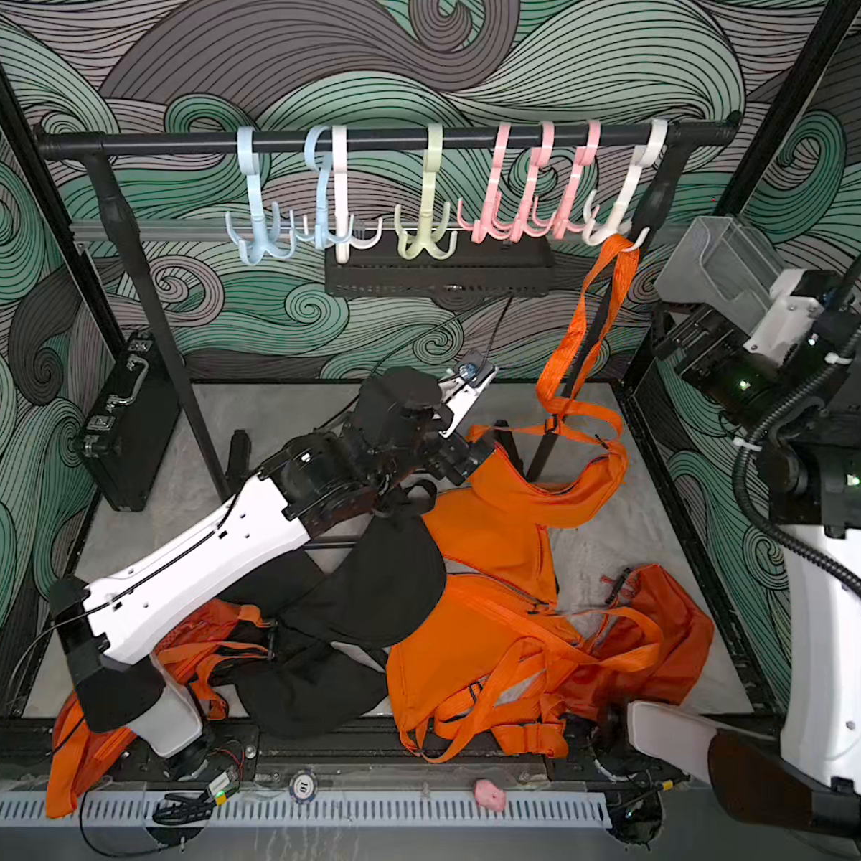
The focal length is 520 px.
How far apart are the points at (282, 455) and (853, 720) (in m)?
0.457
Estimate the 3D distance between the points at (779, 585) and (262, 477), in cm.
88.6
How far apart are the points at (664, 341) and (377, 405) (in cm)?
31.7
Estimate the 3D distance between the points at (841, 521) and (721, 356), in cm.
19.6
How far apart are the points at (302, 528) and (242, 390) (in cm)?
84.2
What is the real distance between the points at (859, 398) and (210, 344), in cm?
109.7
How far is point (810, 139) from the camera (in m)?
0.787
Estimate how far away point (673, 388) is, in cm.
112.7
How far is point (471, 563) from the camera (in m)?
0.932
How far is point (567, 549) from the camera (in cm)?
96.3
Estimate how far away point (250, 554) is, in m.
0.441
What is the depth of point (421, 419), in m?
0.459
